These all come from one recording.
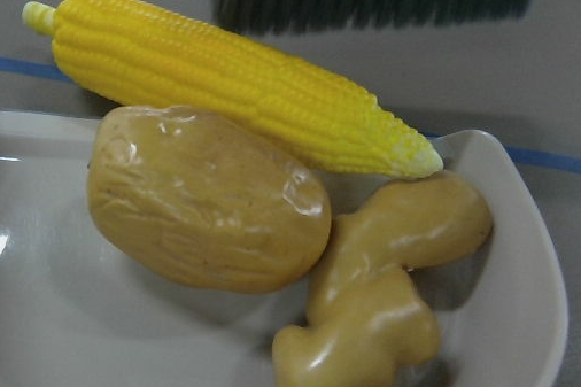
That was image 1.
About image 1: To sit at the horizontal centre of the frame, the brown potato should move right.
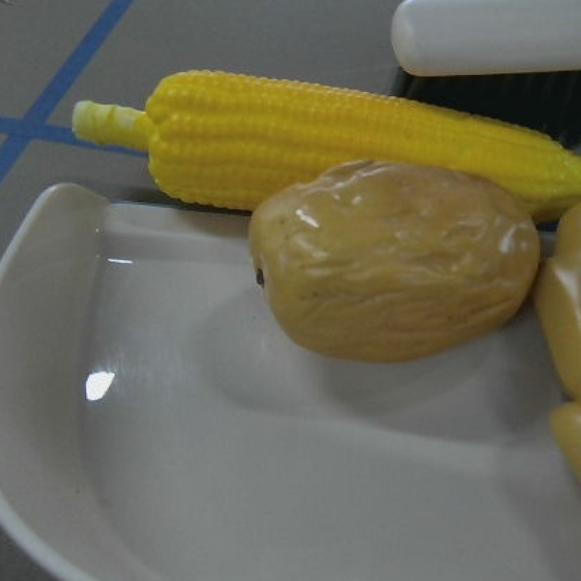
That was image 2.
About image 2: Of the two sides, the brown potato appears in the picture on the right.
